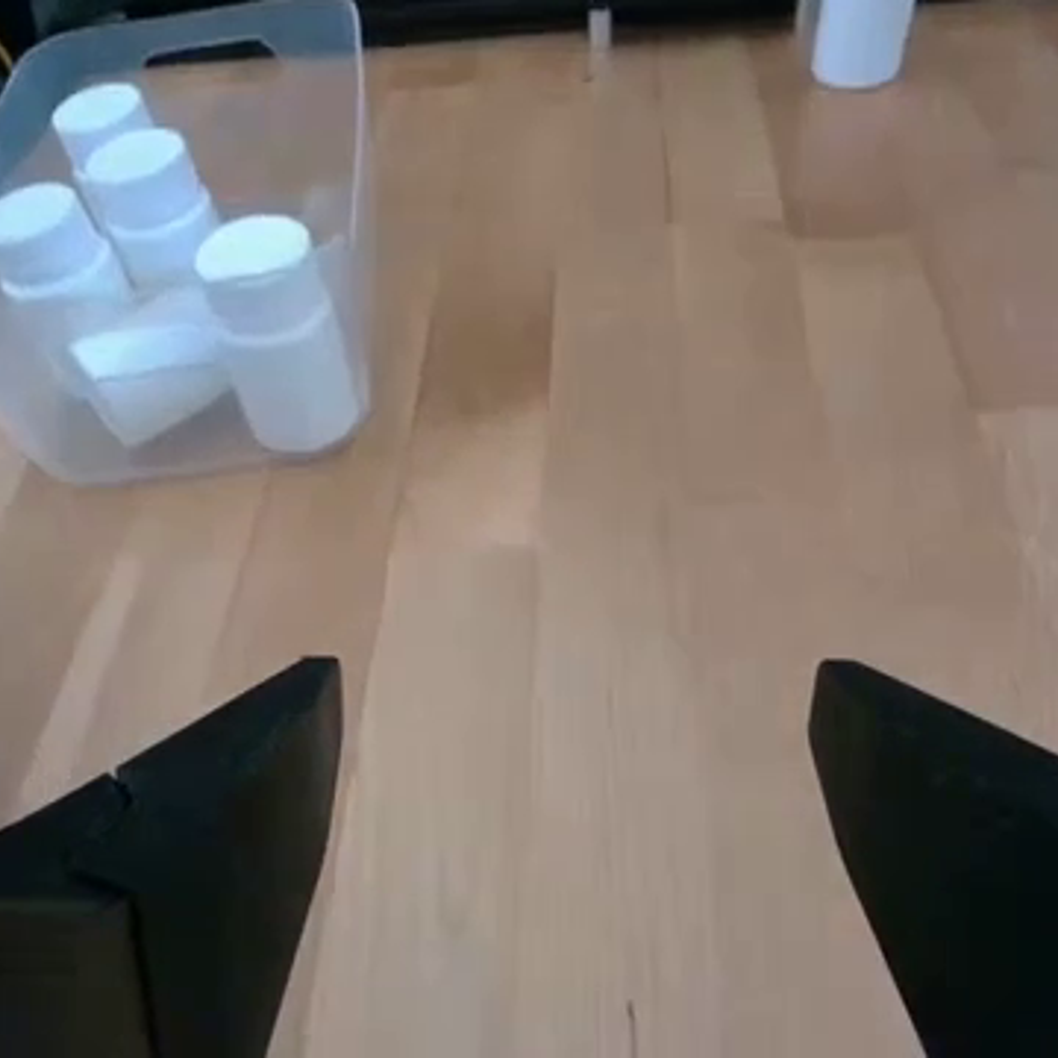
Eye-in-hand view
If this camera image were flipped horizontally once, which side of the cap seen at [104, 113] would the white bottle seen at [286, 351] be on: left or right? left
Copying the photo's arrangement of the cap seen at [104, 113] and the white bottle seen at [286, 351] onto a shelf, which side would the cap seen at [104, 113] occupy, left or right? left
If the items were numbered upward starting from the bottom of the picture, which of the white bottle seen at [286, 351] or the cap seen at [104, 113] gets the smaller number? the white bottle
